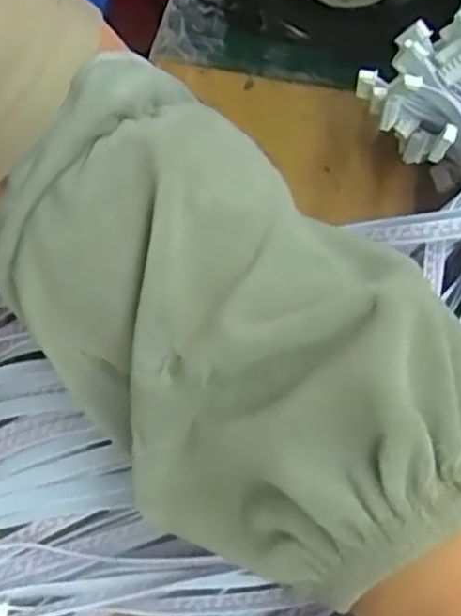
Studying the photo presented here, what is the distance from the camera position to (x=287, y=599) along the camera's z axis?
25.2cm

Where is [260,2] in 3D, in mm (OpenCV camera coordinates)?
(16, -169, 388)

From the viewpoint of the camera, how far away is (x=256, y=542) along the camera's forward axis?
0.206m

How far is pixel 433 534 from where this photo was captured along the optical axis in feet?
0.604

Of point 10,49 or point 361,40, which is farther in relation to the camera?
point 361,40

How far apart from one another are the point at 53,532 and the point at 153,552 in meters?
0.038

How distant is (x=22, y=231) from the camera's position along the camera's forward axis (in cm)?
24.4

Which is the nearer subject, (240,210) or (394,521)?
(394,521)

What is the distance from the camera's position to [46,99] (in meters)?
0.235

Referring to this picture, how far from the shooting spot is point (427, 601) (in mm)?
179

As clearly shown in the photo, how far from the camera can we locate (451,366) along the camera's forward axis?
0.203 metres

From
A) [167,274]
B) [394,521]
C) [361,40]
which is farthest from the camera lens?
[361,40]

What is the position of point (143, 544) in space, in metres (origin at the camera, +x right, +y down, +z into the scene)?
(-0.032, 0.085, 0.258)

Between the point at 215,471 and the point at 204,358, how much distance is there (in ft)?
0.111

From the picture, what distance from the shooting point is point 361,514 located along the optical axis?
18.7cm

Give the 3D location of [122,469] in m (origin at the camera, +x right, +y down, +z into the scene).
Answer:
(-0.041, 0.061, 0.271)

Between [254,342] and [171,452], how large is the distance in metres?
0.044

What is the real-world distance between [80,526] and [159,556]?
0.103 ft

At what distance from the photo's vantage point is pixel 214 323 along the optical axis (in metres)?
0.209

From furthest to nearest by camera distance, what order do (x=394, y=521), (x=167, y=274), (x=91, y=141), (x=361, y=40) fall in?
(x=361, y=40) → (x=91, y=141) → (x=167, y=274) → (x=394, y=521)

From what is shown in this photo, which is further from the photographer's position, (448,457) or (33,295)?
(33,295)

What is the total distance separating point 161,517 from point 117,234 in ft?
0.295

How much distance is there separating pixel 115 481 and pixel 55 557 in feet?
0.109
